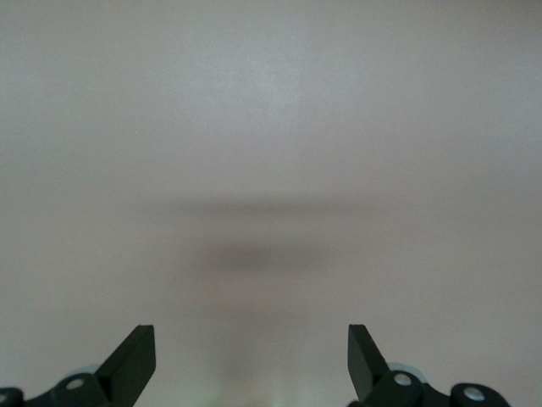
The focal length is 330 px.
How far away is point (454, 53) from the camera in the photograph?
518mm

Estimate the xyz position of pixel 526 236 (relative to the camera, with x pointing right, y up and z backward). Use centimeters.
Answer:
(45.9, -5.4, -59.0)

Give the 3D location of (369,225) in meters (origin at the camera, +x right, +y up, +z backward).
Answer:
(0.170, -0.033, -0.580)

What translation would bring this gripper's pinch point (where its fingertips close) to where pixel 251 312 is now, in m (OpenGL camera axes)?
(-0.030, -0.134, -0.448)

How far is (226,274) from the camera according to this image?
596 mm

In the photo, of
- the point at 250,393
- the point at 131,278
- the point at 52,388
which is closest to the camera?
the point at 52,388

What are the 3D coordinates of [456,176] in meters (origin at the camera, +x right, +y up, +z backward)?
(0.316, 0.052, -0.563)

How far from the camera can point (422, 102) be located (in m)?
0.534

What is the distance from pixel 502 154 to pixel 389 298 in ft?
1.040

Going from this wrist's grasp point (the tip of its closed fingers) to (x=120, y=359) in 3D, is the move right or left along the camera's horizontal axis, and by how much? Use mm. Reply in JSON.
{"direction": "left", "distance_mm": 46}

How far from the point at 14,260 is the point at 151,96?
0.386 m

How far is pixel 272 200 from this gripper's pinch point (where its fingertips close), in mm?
409

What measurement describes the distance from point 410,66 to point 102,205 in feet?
1.846

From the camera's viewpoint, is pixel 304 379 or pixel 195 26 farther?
pixel 304 379

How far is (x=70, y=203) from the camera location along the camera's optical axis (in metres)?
0.561

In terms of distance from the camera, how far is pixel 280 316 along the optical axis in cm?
61.5

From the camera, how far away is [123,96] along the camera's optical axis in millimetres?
523

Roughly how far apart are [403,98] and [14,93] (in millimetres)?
625

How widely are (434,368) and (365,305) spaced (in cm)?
20.3

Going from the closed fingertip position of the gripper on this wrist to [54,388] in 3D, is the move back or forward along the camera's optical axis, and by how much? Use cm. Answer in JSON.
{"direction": "back", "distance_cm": 6.2}

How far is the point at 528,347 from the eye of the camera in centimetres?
64.0

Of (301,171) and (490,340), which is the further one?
(490,340)

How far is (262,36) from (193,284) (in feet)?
1.432

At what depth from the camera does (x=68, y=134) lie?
535 millimetres

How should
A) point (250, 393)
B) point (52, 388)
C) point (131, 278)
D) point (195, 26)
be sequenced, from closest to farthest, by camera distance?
point (52, 388), point (195, 26), point (131, 278), point (250, 393)

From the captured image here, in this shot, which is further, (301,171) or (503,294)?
(503,294)

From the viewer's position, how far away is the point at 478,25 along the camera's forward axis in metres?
0.510
